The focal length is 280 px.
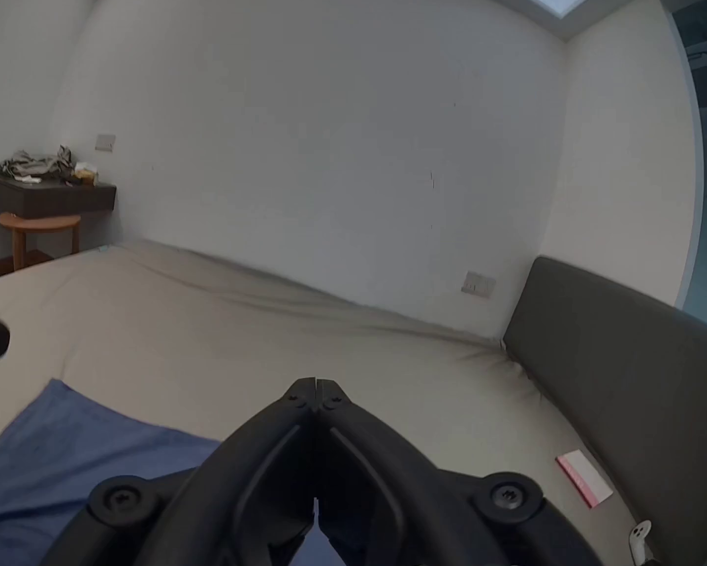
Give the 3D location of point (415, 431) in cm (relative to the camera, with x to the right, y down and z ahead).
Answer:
(15.5, 34.8, 59.9)

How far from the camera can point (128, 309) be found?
0.63m

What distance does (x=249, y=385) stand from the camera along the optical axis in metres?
0.57

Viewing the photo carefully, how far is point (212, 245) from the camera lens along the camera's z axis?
1.23m

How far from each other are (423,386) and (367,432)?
793 millimetres

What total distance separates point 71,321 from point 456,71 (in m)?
1.75

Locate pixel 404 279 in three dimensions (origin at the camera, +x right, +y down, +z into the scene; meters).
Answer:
(0.241, -0.015, 1.302)

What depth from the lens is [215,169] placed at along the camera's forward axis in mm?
1132

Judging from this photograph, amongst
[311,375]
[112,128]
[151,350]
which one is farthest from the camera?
[112,128]

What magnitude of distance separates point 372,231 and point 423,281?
0.34 m

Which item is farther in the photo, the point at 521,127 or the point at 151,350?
the point at 521,127

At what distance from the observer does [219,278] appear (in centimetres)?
104.7

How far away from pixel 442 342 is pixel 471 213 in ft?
1.96

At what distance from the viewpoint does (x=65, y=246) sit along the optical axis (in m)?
1.04

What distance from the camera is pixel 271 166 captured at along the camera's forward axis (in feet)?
3.74

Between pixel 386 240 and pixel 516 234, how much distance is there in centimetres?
67.4

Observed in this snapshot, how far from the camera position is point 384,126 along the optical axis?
1.11 meters

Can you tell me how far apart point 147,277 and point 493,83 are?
5.789 feet

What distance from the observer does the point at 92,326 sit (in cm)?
48.9

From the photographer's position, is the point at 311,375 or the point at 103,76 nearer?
the point at 311,375

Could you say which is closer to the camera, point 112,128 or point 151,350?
point 151,350

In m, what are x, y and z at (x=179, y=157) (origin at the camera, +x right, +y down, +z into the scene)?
(-0.842, -0.619, 1.103)

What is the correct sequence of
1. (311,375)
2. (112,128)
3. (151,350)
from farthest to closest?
(112,128) > (311,375) > (151,350)
